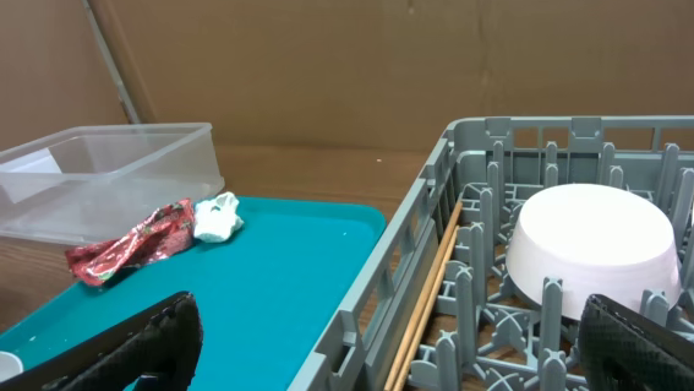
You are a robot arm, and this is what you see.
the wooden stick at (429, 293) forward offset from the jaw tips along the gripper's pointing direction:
0.178 m.
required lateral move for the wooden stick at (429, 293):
Right.
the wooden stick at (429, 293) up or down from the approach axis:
Down.
